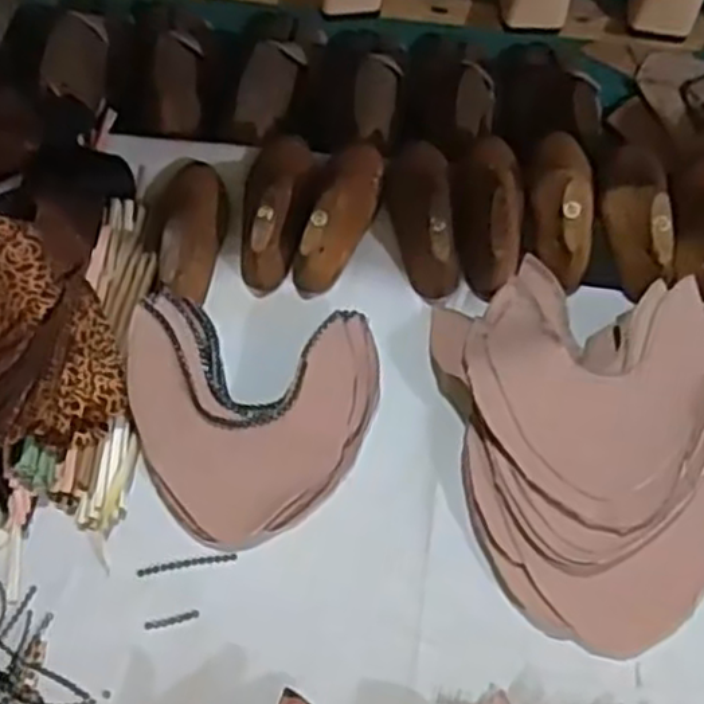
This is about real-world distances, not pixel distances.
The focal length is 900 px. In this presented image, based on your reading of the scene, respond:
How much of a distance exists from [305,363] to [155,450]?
0.125 m

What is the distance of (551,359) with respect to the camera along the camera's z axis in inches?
24.89

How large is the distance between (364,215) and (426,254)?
70 mm

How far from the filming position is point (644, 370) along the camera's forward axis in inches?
25.75

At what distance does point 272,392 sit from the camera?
0.694m

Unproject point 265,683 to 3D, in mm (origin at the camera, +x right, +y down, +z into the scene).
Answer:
(-58, 224, 589)

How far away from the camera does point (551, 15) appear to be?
674 millimetres

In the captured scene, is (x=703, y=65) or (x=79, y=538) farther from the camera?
(x=703, y=65)

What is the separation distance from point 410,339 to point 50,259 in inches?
10.84

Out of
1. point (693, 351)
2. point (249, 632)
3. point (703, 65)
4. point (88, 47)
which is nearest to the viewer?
point (249, 632)

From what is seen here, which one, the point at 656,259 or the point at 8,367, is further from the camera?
the point at 656,259

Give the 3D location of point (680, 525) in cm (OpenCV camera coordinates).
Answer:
(21.8, 11.8, 61.3)

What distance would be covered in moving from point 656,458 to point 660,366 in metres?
0.074

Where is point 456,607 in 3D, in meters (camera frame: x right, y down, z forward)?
(0.071, 0.178, 0.618)

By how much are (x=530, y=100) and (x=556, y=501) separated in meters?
0.457

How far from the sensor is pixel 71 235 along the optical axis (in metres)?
0.679

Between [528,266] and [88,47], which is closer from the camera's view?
[528,266]

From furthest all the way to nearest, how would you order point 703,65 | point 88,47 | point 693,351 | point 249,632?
point 703,65, point 88,47, point 693,351, point 249,632

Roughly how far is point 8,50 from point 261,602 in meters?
0.645

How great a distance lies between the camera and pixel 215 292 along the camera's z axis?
2.356 ft

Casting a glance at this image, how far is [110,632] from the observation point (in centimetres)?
60.1

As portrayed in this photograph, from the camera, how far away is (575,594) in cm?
60.0

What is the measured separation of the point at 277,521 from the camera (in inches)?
24.88
